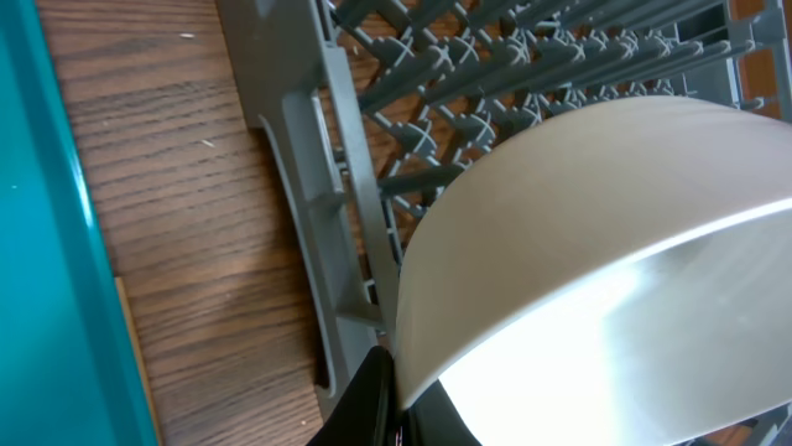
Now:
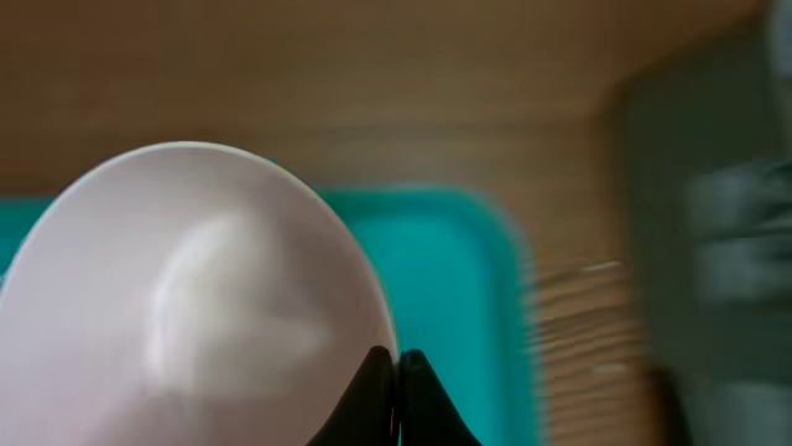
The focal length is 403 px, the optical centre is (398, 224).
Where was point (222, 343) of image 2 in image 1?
out of view
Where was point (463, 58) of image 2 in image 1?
out of view
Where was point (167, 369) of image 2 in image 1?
out of view
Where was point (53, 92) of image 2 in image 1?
out of view
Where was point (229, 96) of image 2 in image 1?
out of view
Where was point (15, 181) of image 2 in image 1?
out of view
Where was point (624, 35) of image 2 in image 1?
out of view
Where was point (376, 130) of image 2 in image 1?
out of view
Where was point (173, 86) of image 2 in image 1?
out of view
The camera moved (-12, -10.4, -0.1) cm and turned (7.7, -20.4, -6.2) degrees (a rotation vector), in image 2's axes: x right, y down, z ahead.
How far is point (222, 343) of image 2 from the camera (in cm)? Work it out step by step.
Match in image 1: out of view, so can't triangulate
Depth by eye ≈ 14.2 cm
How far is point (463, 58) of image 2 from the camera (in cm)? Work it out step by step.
Match in image 1: out of view, so can't triangulate
Depth by eye ≈ 25.5 cm
